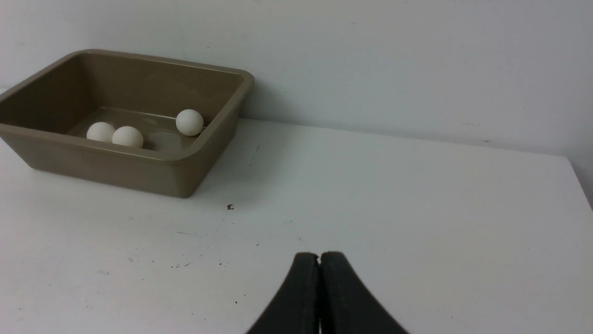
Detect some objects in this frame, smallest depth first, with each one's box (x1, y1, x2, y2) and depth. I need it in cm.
white ball: [112, 126, 144, 148], 58.1 cm
white ball: [86, 122, 115, 142], 59.3 cm
brown plastic bin: [0, 50, 254, 198], 61.5 cm
white ball: [176, 109, 204, 136], 62.0 cm

